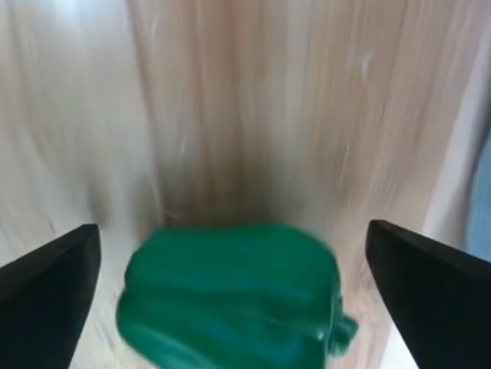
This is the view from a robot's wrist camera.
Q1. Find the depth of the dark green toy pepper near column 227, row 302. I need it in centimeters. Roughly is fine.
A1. 9 cm.

